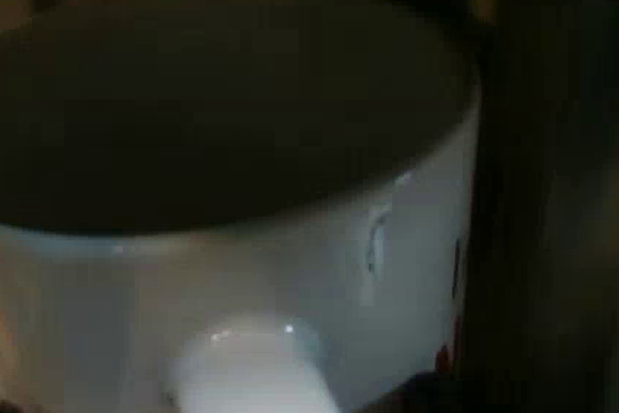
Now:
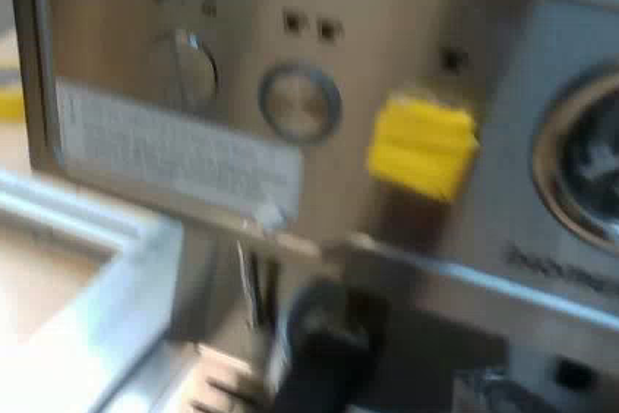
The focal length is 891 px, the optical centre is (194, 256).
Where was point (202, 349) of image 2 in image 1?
out of view
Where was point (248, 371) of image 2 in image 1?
hidden
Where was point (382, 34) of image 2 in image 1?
out of view
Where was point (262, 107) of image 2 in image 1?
out of view
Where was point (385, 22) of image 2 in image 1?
out of view
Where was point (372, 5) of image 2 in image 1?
out of view
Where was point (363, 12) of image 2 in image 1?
out of view
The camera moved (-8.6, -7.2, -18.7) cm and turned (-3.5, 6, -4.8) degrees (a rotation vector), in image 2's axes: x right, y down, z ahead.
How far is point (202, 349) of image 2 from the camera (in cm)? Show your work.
Match in image 1: out of view, so can't triangulate
Estimated depth ≈ 44.2 cm
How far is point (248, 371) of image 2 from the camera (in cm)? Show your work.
Match in image 1: hidden, so can't triangulate
Estimated depth ≈ 42.1 cm
